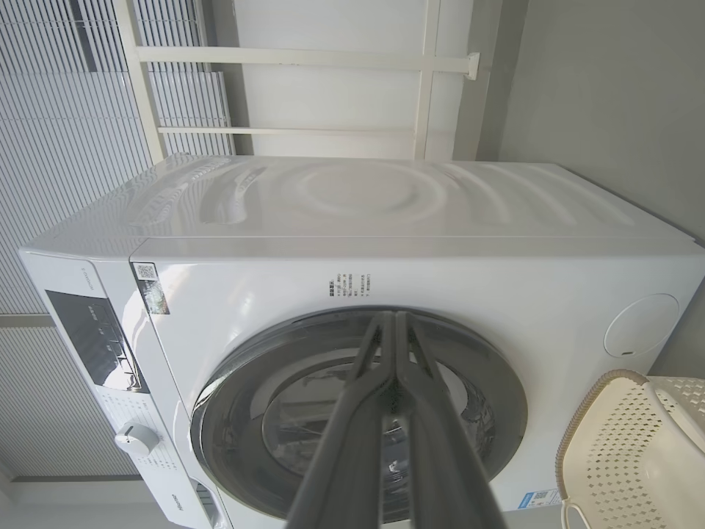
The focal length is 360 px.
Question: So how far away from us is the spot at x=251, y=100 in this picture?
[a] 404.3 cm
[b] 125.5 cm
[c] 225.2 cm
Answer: b

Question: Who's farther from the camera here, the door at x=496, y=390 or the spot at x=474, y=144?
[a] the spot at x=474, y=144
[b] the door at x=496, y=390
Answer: a

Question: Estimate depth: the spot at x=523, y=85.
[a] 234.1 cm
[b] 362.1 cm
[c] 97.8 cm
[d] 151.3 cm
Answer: c

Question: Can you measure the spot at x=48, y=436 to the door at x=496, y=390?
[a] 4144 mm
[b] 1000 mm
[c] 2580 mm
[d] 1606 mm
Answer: c

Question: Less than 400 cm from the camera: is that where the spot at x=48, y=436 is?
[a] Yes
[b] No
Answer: a

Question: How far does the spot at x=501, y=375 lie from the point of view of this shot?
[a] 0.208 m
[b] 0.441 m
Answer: b

